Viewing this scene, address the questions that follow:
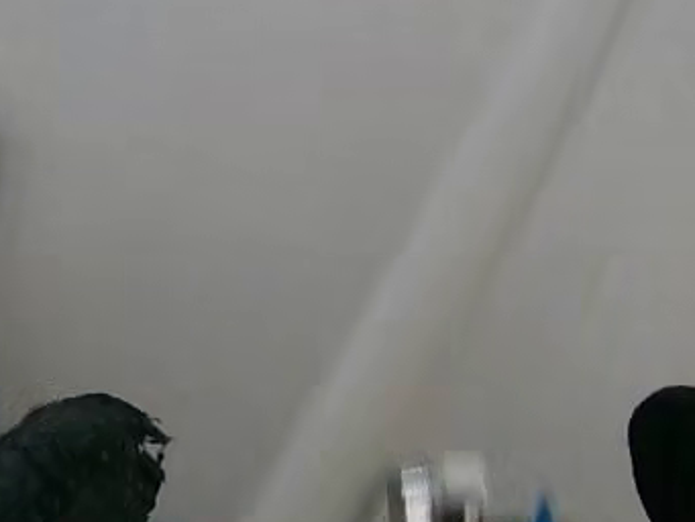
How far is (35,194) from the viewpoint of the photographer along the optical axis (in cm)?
86.0

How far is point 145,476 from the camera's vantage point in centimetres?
9.5

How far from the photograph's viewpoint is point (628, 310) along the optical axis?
22.81 inches

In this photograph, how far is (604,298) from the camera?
59.0cm

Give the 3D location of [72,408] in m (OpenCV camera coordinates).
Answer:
(-0.031, 0.017, 0.091)

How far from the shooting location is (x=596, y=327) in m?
0.587

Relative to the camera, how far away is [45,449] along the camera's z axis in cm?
7.7

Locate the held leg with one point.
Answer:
(443, 292)

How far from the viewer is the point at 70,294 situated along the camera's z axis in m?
0.834

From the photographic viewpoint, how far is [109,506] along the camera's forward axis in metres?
0.082
